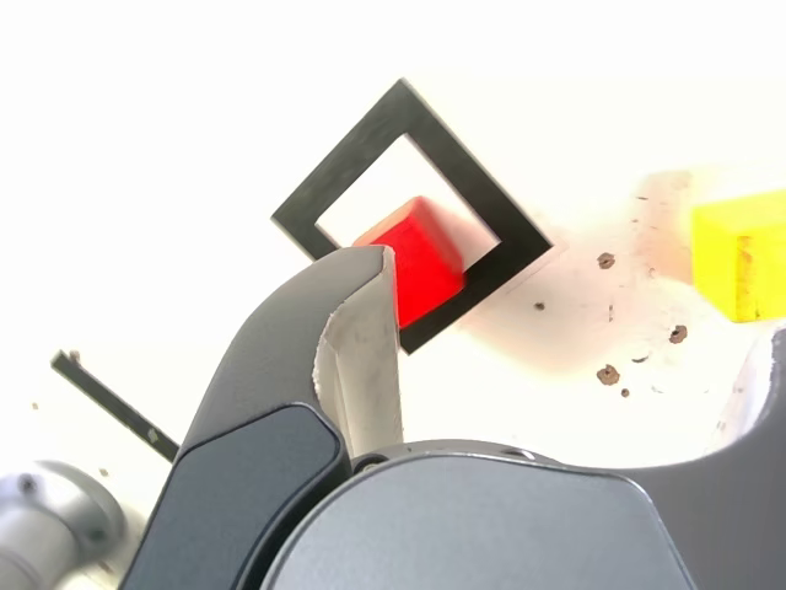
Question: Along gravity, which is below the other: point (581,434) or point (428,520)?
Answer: point (581,434)

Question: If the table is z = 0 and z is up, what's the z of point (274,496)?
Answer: 19.0 cm

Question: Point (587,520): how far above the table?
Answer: 19.3 cm

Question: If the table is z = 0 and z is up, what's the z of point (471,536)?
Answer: 19.5 cm

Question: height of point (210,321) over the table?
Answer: 0.0 cm

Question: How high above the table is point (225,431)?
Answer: 18.1 cm

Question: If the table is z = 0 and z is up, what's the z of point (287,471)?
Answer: 18.7 cm

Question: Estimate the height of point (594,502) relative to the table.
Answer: 19.1 cm

